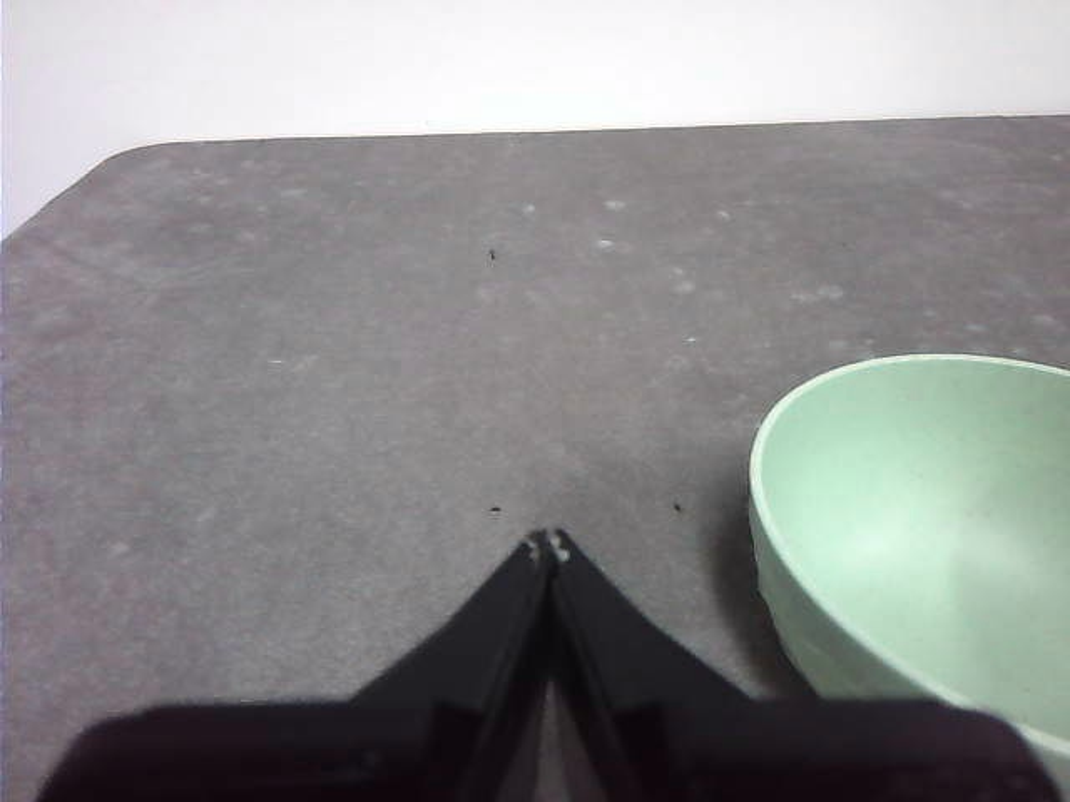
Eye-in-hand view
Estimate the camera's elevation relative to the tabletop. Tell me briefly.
The lens's height over the tabletop is 0.21 metres.
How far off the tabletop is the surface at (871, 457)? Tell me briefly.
Measured up from the tabletop, the surface at (871, 457) is at 0.04 metres.
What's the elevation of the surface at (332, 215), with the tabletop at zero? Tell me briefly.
The surface at (332, 215) is 0.00 metres above the tabletop.
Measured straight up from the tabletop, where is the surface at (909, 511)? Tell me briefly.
Relative to the tabletop, the height of the surface at (909, 511) is 0.02 metres.
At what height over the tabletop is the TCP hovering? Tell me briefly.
The fingertips are 0.11 metres off the tabletop.
